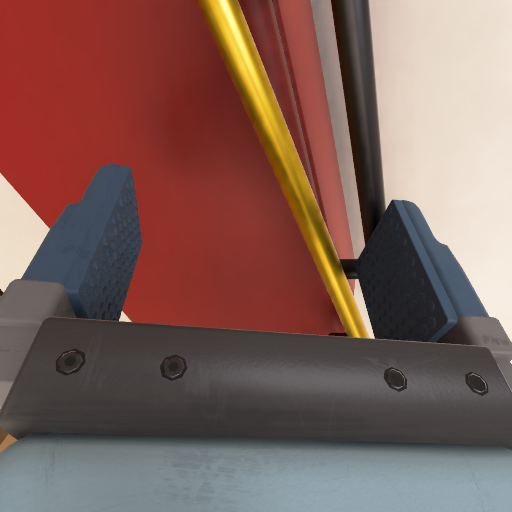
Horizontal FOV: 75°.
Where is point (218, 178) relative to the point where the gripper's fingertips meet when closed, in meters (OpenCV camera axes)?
(-0.018, -0.022, 0.022)

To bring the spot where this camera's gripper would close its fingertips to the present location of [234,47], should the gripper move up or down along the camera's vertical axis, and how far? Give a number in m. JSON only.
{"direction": "up", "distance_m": 0.043}

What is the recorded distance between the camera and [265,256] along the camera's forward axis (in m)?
0.180

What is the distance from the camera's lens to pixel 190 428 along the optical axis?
0.179 ft

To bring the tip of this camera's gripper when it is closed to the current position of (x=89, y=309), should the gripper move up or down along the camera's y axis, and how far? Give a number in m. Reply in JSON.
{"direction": "down", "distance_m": 0.027}

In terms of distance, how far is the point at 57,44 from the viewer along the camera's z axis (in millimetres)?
129

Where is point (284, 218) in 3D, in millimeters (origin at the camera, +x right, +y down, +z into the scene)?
(13, -18, 158)

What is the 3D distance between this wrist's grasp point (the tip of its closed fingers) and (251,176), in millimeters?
27

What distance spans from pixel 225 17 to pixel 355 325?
0.434 ft

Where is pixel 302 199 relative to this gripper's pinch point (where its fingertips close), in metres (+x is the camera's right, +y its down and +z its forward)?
(0.015, -0.007, -0.013)

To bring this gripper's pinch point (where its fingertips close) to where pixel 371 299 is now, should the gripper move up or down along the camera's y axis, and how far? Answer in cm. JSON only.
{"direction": "down", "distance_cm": 3.0}

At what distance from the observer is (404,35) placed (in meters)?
0.158

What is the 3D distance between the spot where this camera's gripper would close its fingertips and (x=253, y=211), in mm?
31

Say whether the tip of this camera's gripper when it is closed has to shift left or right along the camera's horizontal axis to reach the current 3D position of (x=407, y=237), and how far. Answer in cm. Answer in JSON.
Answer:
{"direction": "right", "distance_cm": 4.9}

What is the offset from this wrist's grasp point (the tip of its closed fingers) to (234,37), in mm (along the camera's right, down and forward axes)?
(-7, -45, -42)

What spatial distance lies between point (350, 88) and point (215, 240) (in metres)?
0.103

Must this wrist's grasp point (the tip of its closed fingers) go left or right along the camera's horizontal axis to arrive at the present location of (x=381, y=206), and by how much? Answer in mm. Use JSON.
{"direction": "right", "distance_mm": 48}

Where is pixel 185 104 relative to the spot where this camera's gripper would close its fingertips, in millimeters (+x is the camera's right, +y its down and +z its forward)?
(-29, -47, 1)

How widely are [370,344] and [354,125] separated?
75mm

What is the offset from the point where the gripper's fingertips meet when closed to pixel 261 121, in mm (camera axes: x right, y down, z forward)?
(0, -28, -29)
